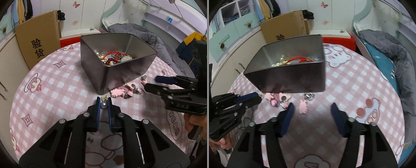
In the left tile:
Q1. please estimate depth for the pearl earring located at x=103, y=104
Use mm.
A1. Approx. 123 millimeters.

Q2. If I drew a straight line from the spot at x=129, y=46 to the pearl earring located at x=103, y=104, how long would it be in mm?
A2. Approx. 177 millimeters.

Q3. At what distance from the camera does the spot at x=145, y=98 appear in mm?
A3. Approx. 144 millimeters.

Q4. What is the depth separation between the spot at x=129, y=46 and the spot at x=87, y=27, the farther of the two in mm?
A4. Approx. 1031 millimeters.

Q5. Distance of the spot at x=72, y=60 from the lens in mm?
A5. Approx. 179 millimeters.

